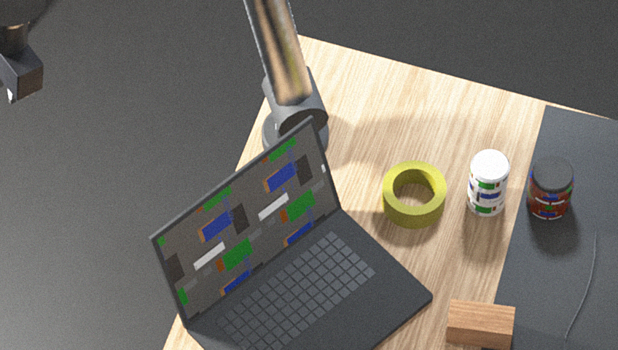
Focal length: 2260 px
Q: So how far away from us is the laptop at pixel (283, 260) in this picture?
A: approximately 3.85 m
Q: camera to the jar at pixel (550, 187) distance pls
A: approximately 3.83 m
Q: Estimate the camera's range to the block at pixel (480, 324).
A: approximately 3.73 m
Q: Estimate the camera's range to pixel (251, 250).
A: approximately 3.80 m
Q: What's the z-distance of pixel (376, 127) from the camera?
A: approximately 4.01 m
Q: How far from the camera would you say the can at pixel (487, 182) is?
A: approximately 3.81 m
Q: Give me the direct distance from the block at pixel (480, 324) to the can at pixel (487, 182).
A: approximately 0.25 m
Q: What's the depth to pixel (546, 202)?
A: approximately 3.86 m
